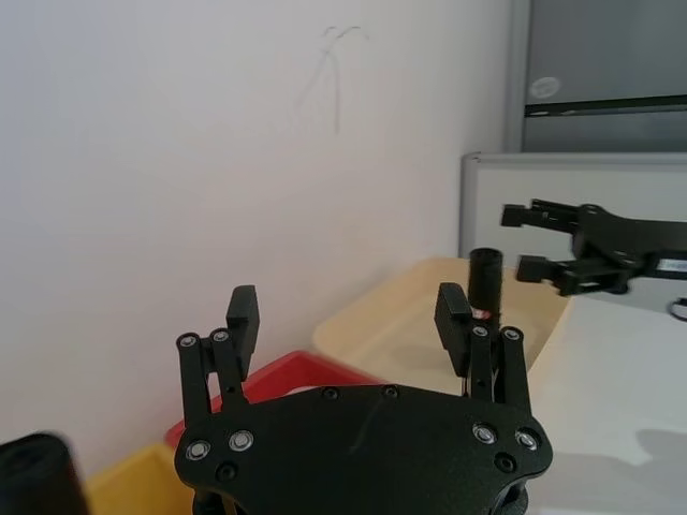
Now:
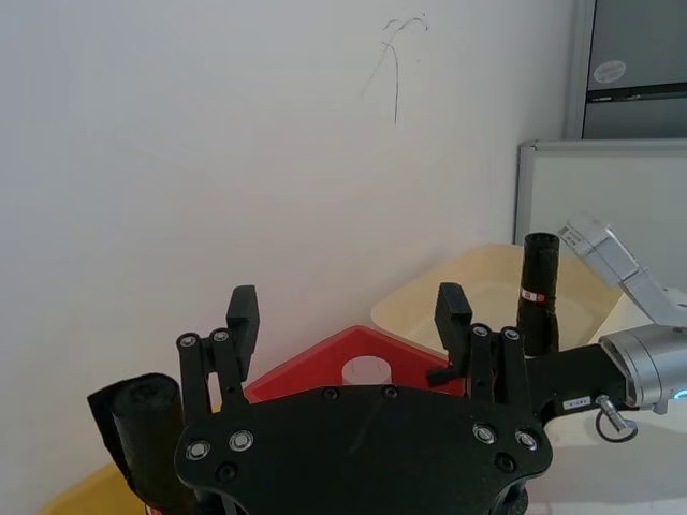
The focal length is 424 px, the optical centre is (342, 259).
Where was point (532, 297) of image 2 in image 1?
[478, 314]
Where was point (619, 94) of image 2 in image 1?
[555, 109]
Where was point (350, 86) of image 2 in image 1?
[285, 93]
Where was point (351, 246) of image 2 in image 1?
[290, 265]
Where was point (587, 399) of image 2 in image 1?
hidden
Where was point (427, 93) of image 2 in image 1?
[369, 103]
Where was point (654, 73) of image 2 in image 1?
[585, 90]
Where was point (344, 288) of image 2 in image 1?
[283, 310]
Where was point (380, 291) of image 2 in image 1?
[323, 311]
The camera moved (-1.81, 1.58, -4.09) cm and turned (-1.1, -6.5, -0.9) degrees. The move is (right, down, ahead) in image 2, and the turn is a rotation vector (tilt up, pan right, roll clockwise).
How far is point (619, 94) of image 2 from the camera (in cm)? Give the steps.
Match in image 1: (555, 109)
Lens distortion: small
With the camera's turn undone = (555, 109) rotated by (1.1, 6.5, 0.9) degrees = (624, 93)
Shift in x = 624 − 619 = 5 px, too small to triangulate
Depth ≈ 109.8 cm
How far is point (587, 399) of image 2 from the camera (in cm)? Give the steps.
Match in image 1: hidden, so can't triangulate
Depth ≈ 33.0 cm
